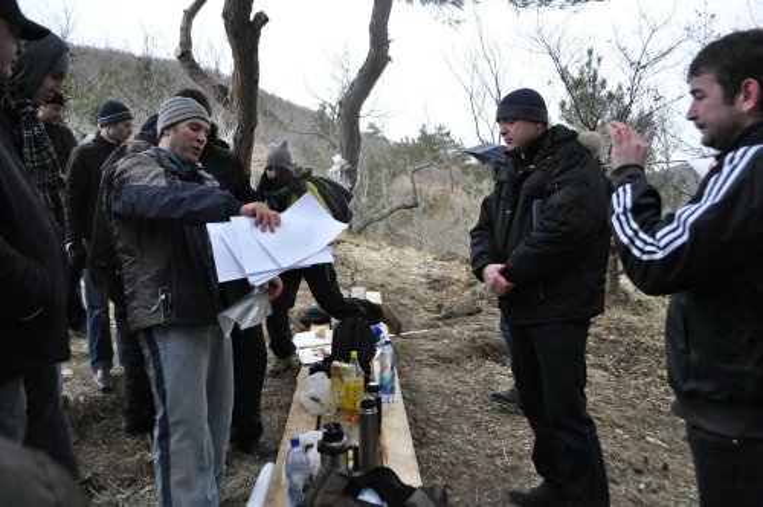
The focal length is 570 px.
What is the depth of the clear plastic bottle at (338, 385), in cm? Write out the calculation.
Endpoints: (337, 361), (337, 410)
Actual size ≈ 28.3 cm
Apparent size = 410 - 361 = 49 px
Depth = focal length × actual size / apparent size = 570 × 28.3 / 49 = 329.2 cm
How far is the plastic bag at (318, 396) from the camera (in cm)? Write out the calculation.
Endpoints: (317, 372), (317, 415)
Actual size ≈ 25.3 cm
Apparent size = 415 - 372 = 43 px
Depth = focal length × actual size / apparent size = 570 × 25.3 / 43 = 335.4 cm
